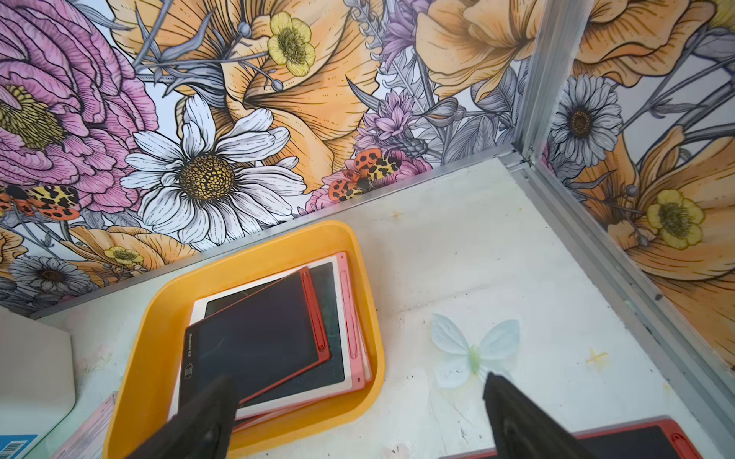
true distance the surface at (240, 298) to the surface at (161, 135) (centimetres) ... 26.2
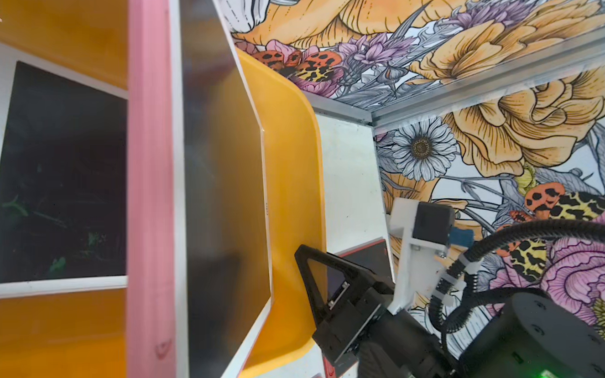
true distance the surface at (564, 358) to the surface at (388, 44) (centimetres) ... 34.9
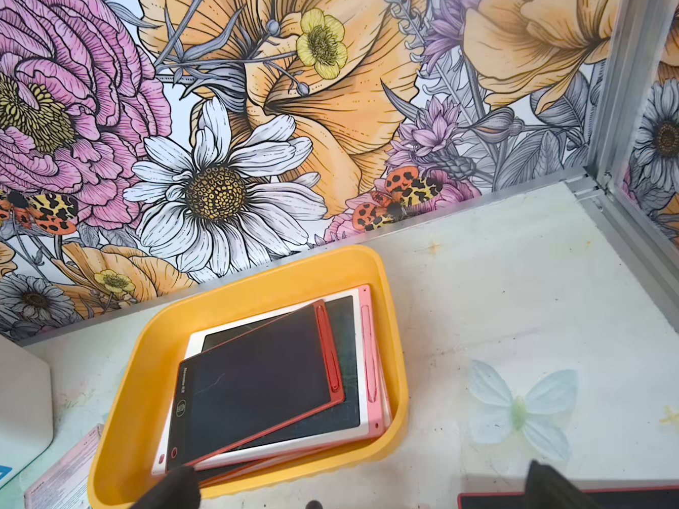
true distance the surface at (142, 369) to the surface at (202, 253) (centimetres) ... 21.9
